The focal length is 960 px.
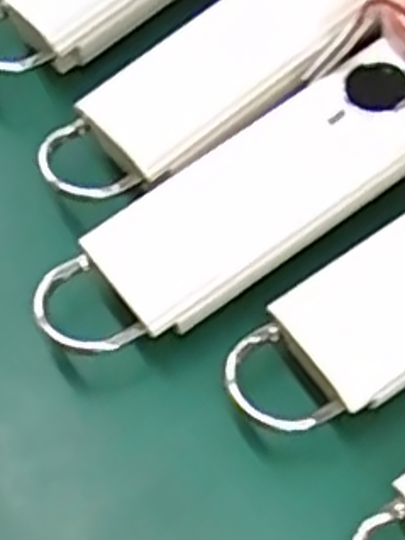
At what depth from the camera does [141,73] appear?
324 millimetres

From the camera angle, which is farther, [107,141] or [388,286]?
[107,141]

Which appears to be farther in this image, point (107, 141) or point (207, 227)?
point (107, 141)

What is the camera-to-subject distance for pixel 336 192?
0.28 metres

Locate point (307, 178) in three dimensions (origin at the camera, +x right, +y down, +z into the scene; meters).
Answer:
(0.031, -0.027, 0.284)

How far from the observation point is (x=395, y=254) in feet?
0.90

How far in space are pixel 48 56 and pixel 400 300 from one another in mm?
156

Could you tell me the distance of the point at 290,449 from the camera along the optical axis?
271mm

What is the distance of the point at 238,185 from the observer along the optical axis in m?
0.29

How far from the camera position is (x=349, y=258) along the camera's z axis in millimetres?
276

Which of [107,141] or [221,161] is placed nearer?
[221,161]

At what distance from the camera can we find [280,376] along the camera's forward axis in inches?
11.08

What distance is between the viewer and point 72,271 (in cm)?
28.7

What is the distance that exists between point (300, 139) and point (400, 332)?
0.07 meters

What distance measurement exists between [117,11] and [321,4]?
0.07 metres

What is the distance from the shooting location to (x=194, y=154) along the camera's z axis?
0.30 m

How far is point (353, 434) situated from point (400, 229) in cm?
6.1

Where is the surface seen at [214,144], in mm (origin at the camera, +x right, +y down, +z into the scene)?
(4, -39, 298)

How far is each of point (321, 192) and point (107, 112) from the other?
0.274 ft

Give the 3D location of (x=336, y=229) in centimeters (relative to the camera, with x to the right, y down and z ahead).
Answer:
(4.2, -1.3, 29.6)

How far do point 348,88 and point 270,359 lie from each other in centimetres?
8.6
